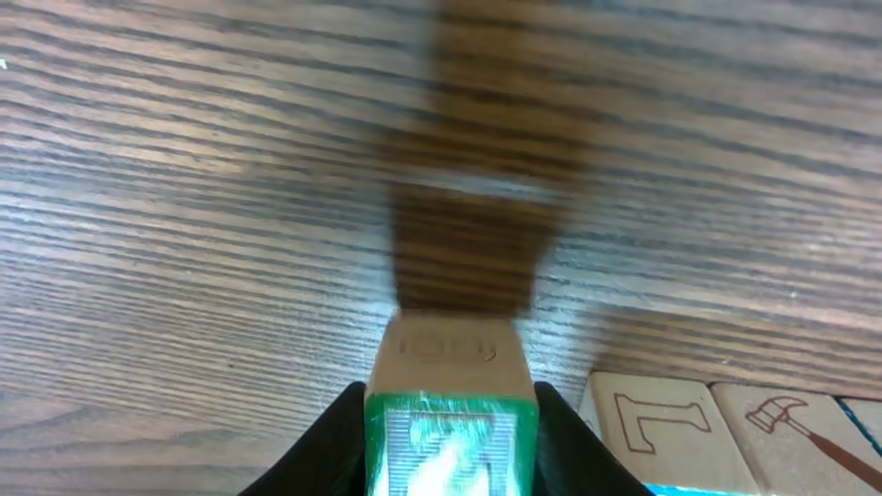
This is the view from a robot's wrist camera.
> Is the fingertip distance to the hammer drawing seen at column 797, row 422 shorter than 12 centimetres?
Yes.
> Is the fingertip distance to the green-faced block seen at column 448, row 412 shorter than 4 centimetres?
Yes.
